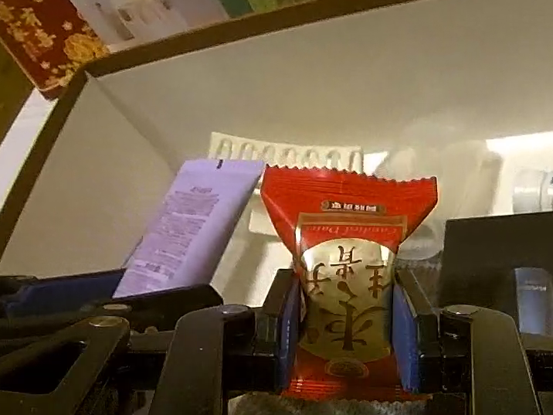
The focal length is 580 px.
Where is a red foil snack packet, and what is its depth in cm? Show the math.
Position in the image: (343, 226)
Opposite edges: (337, 397), (350, 172)
Apparent size = √((350 − 337)² + (397 − 172)²) = 225 px
True size ≈ 5.8 cm
Distance from the camera = focal length × true size ÷ apparent size = 580 × 5.8 ÷ 225 = 15.0 cm
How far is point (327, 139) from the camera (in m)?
0.335
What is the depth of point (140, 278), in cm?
18.8
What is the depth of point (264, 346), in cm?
9.4
